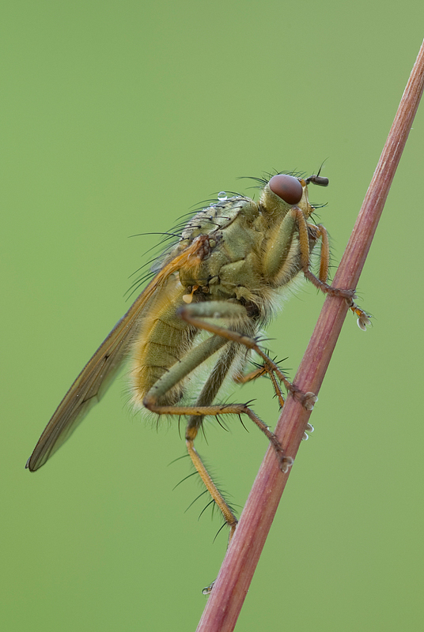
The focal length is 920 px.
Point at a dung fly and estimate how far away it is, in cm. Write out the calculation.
Position in the image: (207, 318)
Opposite edges: (33, 470), (321, 176)
Apparent size = sqrt((321 - 33)^2 + (470 - 176)^2) = 412 px
Physical size: about 1.3 cm
Depth = focal length * physical size / apparent size = 920 * 1.3 / 412 = 2.9 cm
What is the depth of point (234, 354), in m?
0.029
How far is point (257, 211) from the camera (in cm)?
2.9
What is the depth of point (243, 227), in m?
0.028
